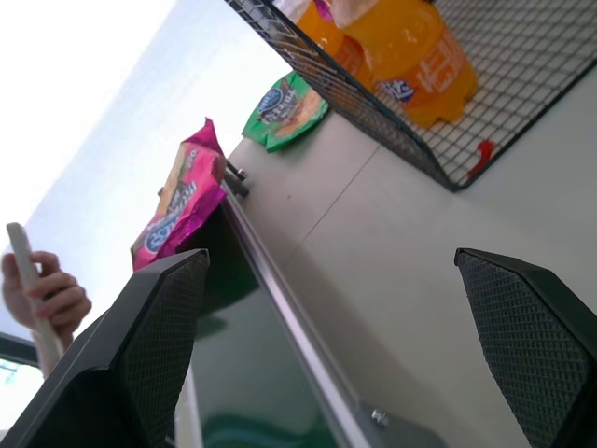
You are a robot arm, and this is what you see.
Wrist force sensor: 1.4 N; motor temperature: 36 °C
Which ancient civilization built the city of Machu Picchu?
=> Machu Picchu was built by the Inca in the 15th century.
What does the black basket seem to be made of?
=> Metal wire mesh
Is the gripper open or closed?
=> Open
I'm wondering how far the bag seen at [178, 200] is from the surface at [424, 174]. Roughly is fine. Reply in plain English.
=> Around 242 millimetres, point to point.
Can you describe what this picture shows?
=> A tilted view past two dark gripper fingers shows a pink snack packet, a green packet on a pale surface, a black wire basket holding orange drink bottles, and a hand holding a pale object at the left.
So how far away from us is the surface at [371, 35] in this picture? Roughly is fine. Reply in plain English.
=> The surface at [371, 35] sits about 255 millimetres away.
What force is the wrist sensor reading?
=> The wrist force sensor reads 1.4 N.
